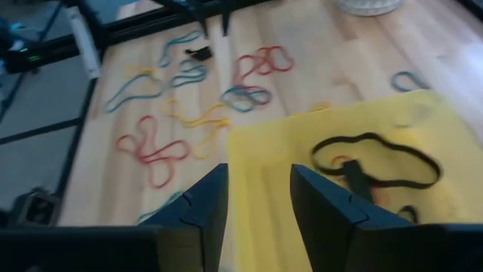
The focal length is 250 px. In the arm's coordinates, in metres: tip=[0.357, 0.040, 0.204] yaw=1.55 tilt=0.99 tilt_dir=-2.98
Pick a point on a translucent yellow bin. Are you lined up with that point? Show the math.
Translucent yellow bin: at (411, 117)
Where the gripper would land if lowered vertically: (299, 252)
Offset right in the picture ≈ 0.165 m
Offset up in the picture ≈ 0.151 m
Picture right, in the arm's axes = (cos(yaw), sin(yaw)) = (cos(1.55), sin(1.55)) = (0.021, 1.000)
Picture up, in the arm's axes = (-sin(yaw), cos(yaw)) = (-1.000, 0.021)
Move = offset right × picture right + offset up × picture up = 0.165 × (0.021, 1.000) + 0.151 × (-1.000, 0.021) = (-0.148, 0.168) m
New position = tip + move = (0.357, 0.040) + (-0.148, 0.168) = (0.209, 0.208) m
Length of the move = √((-0.148)² + 0.168²) = 0.224 m
Lined up (within 0.02 m)? 0.224 ≥ 0.02, so no
